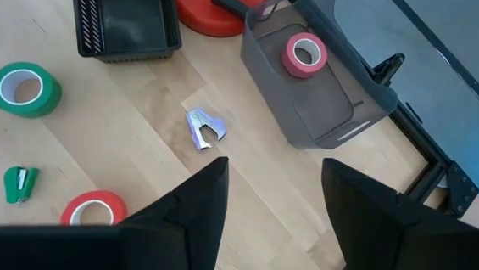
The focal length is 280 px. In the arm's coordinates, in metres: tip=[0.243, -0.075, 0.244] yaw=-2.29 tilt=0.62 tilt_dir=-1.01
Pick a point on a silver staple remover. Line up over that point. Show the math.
Silver staple remover: at (198, 120)
Going straight down, the gripper lands at: (220, 182)
Error right in the picture ≈ -0.032 m
Error up in the picture ≈ 0.079 m
Picture right, in the arm's axes = (cos(yaw), sin(yaw)) = (cos(-2.29), sin(-2.29)) = (-0.659, -0.752)
Picture up, in the arm's axes = (-sin(yaw), cos(yaw)) = (0.752, -0.659)
Move = error right * picture right + error up * picture up = -0.032 * (-0.659, -0.752) + 0.079 * (0.752, -0.659) = (0.080, -0.028) m
Goal = tip + move = (0.243, -0.075) + (0.080, -0.028) = (0.323, -0.103) m
Length of the move = sqrt(0.080^2 + (-0.028)^2) = 0.085 m
Already lined up (within 0.02 m)? 0.085 >= 0.02, so no
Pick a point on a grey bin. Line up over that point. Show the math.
Grey bin: at (322, 98)
Going straight down, the gripper lands at: (220, 182)
Error right in the picture ≈ 0.152 m
Error up in the picture ≈ 0.127 m
Picture right, in the arm's axes = (cos(yaw), sin(yaw)) = (cos(-2.29), sin(-2.29)) = (-0.659, -0.752)
Picture up, in the arm's axes = (-sin(yaw), cos(yaw)) = (0.752, -0.659)
Move = error right * picture right + error up * picture up = 0.152 * (-0.659, -0.752) + 0.127 * (0.752, -0.659) = (-0.005, -0.198) m
Goal = tip + move = (0.243, -0.075) + (-0.005, -0.198) = (0.238, -0.273) m
Length of the move = sqrt((-0.005)^2 + (-0.198)^2) = 0.198 m
Already lined up (within 0.02 m)? 0.198 >= 0.02, so no
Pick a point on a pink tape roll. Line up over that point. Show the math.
Pink tape roll: at (303, 54)
Going straight down, the gripper lands at: (220, 182)
Error right in the picture ≈ 0.117 m
Error up in the picture ≈ 0.189 m
Picture right, in the arm's axes = (cos(yaw), sin(yaw)) = (cos(-2.29), sin(-2.29)) = (-0.659, -0.752)
Picture up, in the arm's axes = (-sin(yaw), cos(yaw)) = (0.752, -0.659)
Move = error right * picture right + error up * picture up = 0.117 * (-0.659, -0.752) + 0.189 * (0.752, -0.659) = (0.065, -0.213) m
Goal = tip + move = (0.243, -0.075) + (0.065, -0.213) = (0.308, -0.288) m
Length of the move = sqrt(0.065^2 + (-0.213)^2) = 0.223 m
Already lined up (within 0.02 m)? 0.223 >= 0.02, so no
